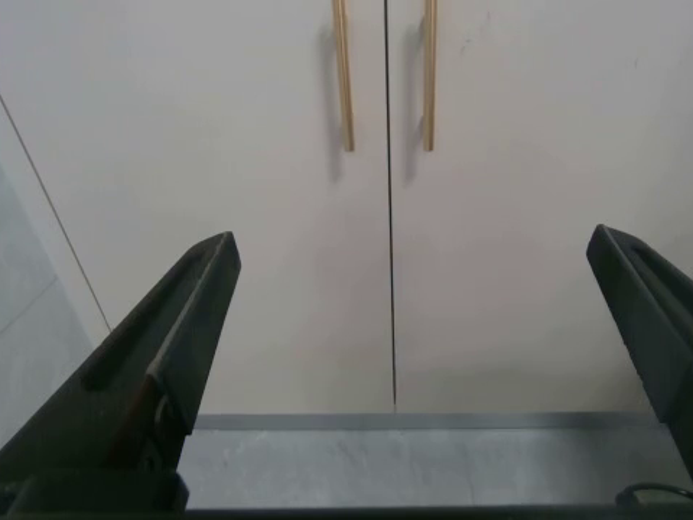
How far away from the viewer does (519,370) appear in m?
0.702

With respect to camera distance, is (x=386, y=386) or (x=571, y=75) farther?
(x=386, y=386)

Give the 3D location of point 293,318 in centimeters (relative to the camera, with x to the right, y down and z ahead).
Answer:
(-7.2, 8.1, 65.5)

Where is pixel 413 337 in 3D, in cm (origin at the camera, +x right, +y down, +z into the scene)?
(9.7, 11.1, 67.0)

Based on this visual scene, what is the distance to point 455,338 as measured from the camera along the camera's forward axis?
0.668m

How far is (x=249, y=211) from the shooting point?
22.04 inches

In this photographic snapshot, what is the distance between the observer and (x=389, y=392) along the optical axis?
2.442ft

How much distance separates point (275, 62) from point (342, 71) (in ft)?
0.225

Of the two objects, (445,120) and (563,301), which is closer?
(445,120)

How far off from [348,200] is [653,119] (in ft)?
1.112

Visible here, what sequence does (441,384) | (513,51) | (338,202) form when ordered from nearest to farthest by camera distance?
1. (513,51)
2. (338,202)
3. (441,384)

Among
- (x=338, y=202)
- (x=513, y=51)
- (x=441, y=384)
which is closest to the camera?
(x=513, y=51)

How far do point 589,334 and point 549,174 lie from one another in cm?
27.5

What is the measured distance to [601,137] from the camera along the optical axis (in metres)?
0.485

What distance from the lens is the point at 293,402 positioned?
761 millimetres

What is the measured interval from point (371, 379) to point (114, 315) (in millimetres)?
376

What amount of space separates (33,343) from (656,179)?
0.755 m

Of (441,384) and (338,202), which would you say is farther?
(441,384)

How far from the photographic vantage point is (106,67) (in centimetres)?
47.1

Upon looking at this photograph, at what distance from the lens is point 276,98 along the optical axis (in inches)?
18.95

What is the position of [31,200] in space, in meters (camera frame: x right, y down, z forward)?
(-0.358, -0.068, 0.556)

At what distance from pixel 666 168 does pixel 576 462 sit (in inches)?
21.62

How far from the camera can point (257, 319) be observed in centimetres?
65.8
